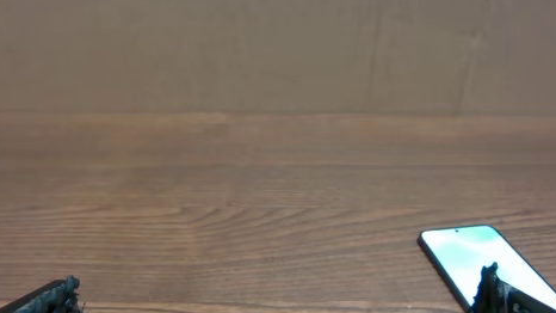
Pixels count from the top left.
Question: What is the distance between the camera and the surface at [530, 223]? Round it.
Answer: 0.39m, roughly.

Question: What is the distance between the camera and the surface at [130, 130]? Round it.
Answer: 0.56m, roughly.

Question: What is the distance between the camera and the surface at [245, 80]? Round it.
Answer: 0.60m, roughly.

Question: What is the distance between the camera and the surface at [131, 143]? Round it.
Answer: 0.52m, roughly.

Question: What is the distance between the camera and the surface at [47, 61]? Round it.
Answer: 0.57m, roughly.

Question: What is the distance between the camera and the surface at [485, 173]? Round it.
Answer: 0.47m, roughly.

